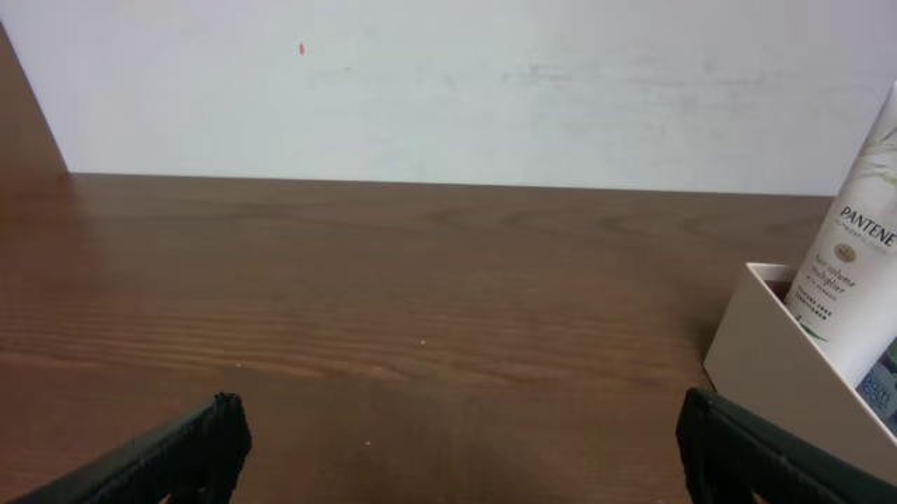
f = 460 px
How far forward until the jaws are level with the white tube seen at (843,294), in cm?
12.9 cm
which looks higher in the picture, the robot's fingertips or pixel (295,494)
the robot's fingertips
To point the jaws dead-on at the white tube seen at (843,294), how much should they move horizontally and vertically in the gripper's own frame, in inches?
right 7.9 in; down 1.9 in
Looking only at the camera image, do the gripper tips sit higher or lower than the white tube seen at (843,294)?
lower
